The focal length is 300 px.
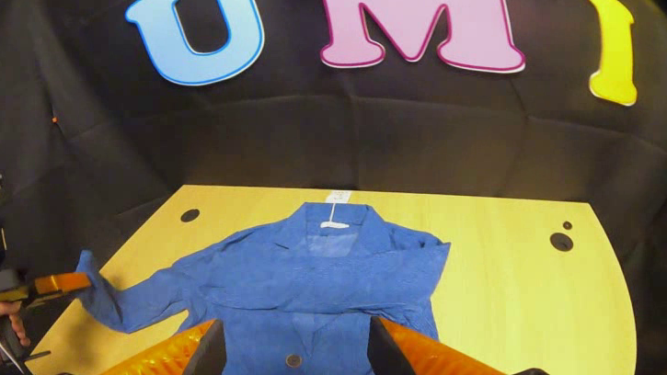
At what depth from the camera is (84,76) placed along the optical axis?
576 millimetres

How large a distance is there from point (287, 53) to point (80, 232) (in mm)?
951

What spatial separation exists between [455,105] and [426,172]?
18.7cm

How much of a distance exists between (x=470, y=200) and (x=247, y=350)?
0.558 m

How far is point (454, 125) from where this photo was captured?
0.526m

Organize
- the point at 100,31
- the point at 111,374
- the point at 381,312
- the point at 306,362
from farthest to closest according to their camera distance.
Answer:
1. the point at 100,31
2. the point at 381,312
3. the point at 306,362
4. the point at 111,374

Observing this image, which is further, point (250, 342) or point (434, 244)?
point (434, 244)

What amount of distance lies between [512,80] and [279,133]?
0.507m

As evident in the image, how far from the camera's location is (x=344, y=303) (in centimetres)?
40.8

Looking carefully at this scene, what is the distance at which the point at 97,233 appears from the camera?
80.6 centimetres

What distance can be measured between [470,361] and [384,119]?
0.526m

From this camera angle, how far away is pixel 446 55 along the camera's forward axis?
0.434 meters

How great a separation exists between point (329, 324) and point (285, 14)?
0.593 m

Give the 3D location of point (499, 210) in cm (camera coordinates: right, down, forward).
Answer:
(36.3, 4.8, 56.8)

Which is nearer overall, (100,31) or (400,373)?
(400,373)

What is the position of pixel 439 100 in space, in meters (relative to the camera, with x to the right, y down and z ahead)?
(0.199, -0.183, 0.501)

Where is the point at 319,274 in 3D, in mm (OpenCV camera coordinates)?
(-21, 165, 475)

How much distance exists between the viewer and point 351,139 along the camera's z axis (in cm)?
61.5

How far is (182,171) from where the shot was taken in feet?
2.662

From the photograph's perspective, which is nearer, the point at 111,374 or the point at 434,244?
the point at 111,374

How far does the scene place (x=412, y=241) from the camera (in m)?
0.518

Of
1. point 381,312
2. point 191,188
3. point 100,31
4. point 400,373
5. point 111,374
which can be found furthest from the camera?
point 191,188

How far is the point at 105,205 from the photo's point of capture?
2.823ft
